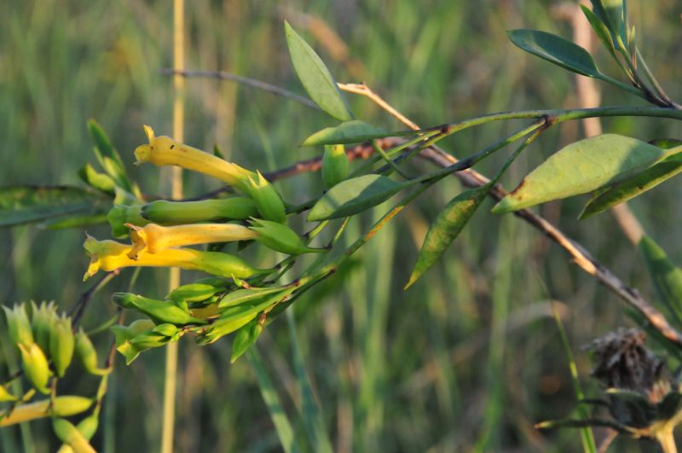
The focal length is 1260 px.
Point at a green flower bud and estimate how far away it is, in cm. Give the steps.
Location: (199, 211)
Edges: (141, 213), (256, 208)
Apparent size = √((256 - 141)² + (213 - 208)²) = 115 px
True size ≈ 2.2 cm
Distance from the camera = focal length × true size / apparent size = 1260 × 2.2 / 115 = 24.1 cm
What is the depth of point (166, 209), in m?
0.24
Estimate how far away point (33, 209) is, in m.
0.31
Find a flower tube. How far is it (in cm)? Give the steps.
Location: (166, 258)
Edges: (88, 253), (270, 269)
Apparent size = √((270 - 88)² + (269 - 253)²) = 183 px
True size ≈ 3.5 cm
Distance from the camera = focal length × true size / apparent size = 1260 × 3.5 / 183 = 24.1 cm
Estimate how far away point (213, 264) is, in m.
0.24
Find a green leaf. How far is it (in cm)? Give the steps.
Location: (583, 170)
Edges: (493, 209), (670, 151)
Apparent size = √((670 - 493)² + (209 - 151)²) = 186 px
True size ≈ 3.2 cm
Distance from the camera = focal length × true size / apparent size = 1260 × 3.2 / 186 = 21.7 cm
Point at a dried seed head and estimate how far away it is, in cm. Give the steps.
Location: (630, 364)
Edges: (595, 339), (668, 392)
Apparent size = √((668 - 595)² + (392 - 339)²) = 90 px
True size ≈ 2.1 cm
Distance from the camera = focal length × true size / apparent size = 1260 × 2.1 / 90 = 29.4 cm
